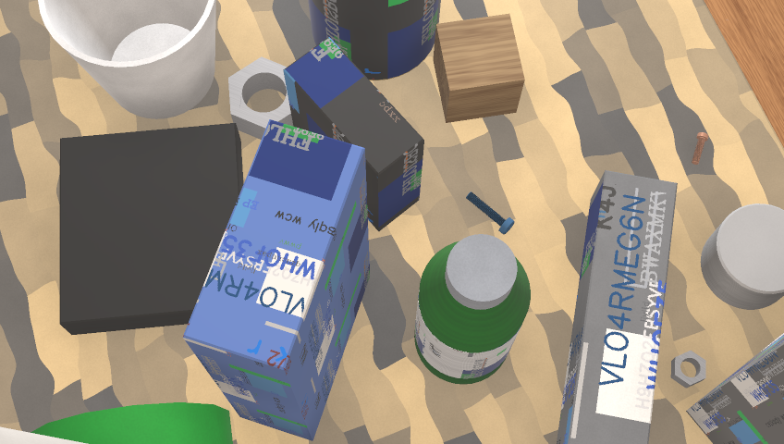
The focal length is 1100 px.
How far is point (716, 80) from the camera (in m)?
0.636
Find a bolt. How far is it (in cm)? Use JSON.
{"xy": [491, 214], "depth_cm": 60.1}
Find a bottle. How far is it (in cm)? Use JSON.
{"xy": [470, 309], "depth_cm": 47.9}
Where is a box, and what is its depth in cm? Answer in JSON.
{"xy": [142, 223], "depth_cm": 57.8}
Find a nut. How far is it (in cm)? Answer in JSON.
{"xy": [697, 364], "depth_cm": 57.4}
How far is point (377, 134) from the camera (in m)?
0.532
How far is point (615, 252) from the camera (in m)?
0.554
